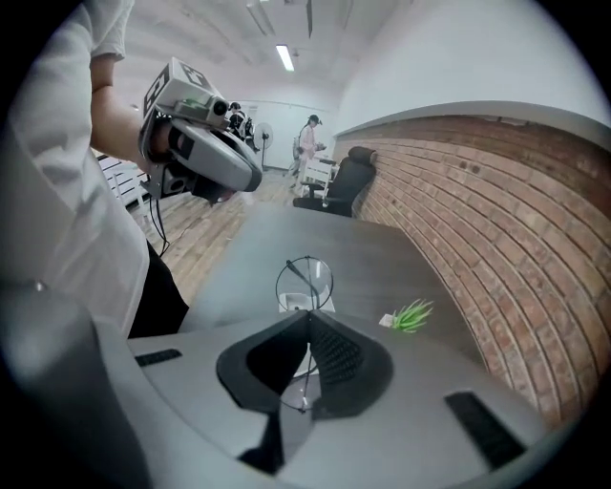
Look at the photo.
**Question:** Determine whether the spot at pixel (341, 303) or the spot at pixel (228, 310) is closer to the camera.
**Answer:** the spot at pixel (228, 310)

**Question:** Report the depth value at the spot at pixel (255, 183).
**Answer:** 11.9 centimeters

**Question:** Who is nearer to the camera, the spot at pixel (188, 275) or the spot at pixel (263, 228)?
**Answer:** the spot at pixel (263, 228)

